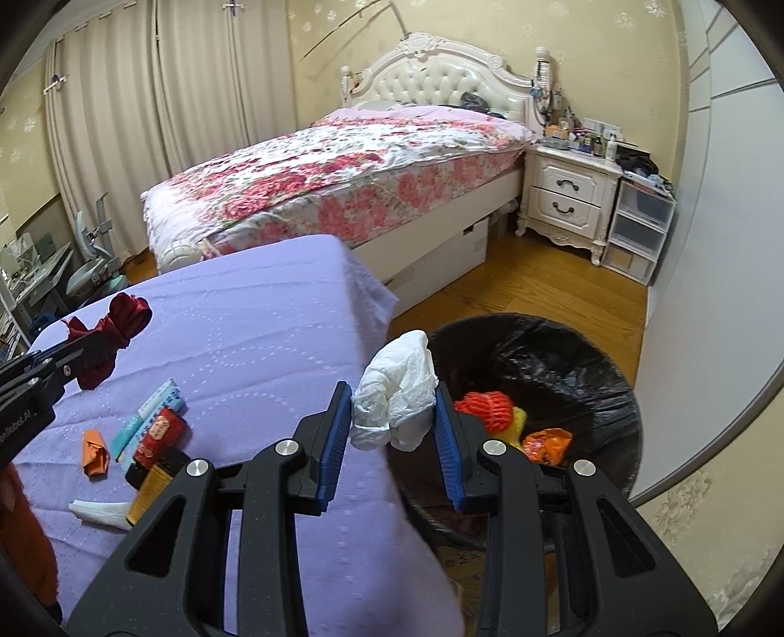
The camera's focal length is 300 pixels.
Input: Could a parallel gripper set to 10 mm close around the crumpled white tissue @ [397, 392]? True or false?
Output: False.
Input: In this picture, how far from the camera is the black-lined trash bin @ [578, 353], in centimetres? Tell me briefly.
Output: The depth of the black-lined trash bin @ [578, 353] is 31.1 cm.
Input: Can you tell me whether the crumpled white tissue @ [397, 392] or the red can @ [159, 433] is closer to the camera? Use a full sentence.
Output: Of the crumpled white tissue @ [397, 392] and the red can @ [159, 433], nearest the camera position is the crumpled white tissue.
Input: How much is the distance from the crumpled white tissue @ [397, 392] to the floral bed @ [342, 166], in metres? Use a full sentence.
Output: A string stretched from the crumpled white tissue @ [397, 392] to the floral bed @ [342, 166] would measure 0.762 m.
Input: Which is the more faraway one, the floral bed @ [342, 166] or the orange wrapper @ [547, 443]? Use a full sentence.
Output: Given the floral bed @ [342, 166] and the orange wrapper @ [547, 443], the farther one from the lens is the floral bed.
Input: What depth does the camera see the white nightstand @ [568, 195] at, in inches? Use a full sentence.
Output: Measured from the camera, the white nightstand @ [568, 195] is 50.4 in away.
